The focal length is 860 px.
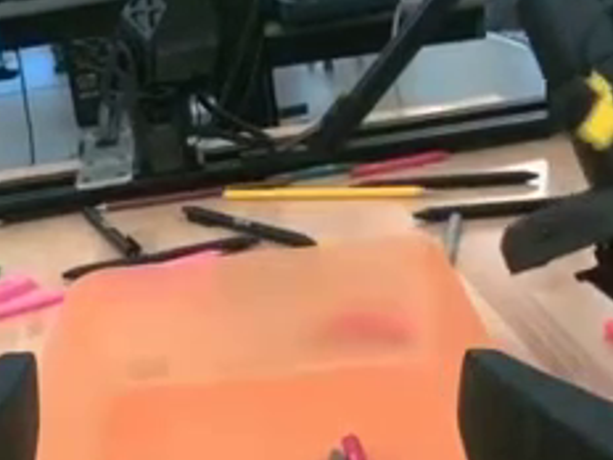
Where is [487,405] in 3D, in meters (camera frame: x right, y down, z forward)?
(0.020, 0.020, 0.103)

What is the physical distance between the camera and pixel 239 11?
1.15 metres

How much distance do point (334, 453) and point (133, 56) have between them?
0.44 metres

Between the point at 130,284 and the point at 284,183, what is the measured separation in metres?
0.21

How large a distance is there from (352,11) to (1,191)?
23.65 inches

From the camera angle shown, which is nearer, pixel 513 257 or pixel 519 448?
pixel 519 448

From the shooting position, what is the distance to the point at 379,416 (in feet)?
1.36

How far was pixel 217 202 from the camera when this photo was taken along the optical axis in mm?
725

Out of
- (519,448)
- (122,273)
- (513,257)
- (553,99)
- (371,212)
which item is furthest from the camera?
(371,212)

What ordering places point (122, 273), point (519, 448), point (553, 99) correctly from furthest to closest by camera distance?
point (122, 273)
point (553, 99)
point (519, 448)

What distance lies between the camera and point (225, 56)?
1168mm

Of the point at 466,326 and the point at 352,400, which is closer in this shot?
the point at 352,400

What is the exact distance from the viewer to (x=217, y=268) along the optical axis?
1.928ft

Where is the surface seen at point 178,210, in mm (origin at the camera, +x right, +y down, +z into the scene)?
(-109, -16, 712)

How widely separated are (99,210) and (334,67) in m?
0.60

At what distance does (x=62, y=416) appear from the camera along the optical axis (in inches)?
17.06

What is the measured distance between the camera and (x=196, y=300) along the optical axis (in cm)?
54.7

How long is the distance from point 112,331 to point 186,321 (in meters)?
0.05

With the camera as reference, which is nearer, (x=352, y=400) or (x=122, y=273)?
(x=352, y=400)

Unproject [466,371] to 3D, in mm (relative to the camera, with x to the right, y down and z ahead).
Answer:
(20, 18, 112)

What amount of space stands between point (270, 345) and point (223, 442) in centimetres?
9.1

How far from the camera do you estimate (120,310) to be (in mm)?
544

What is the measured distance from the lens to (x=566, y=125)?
16.84 inches
